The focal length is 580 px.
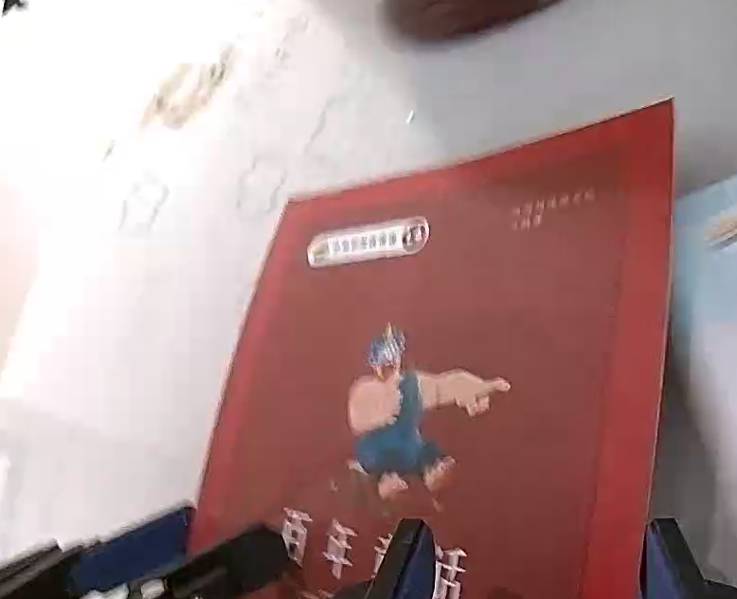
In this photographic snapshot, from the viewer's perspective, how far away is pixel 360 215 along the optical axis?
0.680 feet

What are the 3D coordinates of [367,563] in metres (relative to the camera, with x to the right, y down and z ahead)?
(-0.003, 0.063, 0.132)

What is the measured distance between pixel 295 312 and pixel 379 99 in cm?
15.5

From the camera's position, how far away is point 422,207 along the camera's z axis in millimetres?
187

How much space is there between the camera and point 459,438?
0.134 m

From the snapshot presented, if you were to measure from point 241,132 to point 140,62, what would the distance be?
1.511 ft

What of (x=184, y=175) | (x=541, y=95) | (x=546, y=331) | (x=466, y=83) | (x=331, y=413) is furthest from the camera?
(x=184, y=175)

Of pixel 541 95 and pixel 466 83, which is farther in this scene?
pixel 466 83

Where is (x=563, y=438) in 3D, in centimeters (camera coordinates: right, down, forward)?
(4.1, 3.0, 11.7)

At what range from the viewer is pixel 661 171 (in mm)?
137

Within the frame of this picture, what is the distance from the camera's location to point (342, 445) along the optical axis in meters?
0.157

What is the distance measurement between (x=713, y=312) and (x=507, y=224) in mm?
63

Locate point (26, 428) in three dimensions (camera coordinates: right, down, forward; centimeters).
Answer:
(-36.7, 11.3, 52.6)

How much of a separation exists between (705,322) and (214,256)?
0.932 feet

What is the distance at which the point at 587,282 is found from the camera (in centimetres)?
13.3

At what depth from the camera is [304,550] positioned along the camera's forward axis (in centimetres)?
14.8

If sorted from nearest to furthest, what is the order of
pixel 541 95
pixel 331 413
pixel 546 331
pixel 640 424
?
pixel 640 424 → pixel 546 331 → pixel 331 413 → pixel 541 95

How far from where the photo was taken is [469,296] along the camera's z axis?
0.154 metres

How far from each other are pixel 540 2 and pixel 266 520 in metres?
0.251

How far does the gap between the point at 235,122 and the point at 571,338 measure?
37.4cm

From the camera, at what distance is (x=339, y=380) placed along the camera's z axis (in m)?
0.171

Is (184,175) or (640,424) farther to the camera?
(184,175)
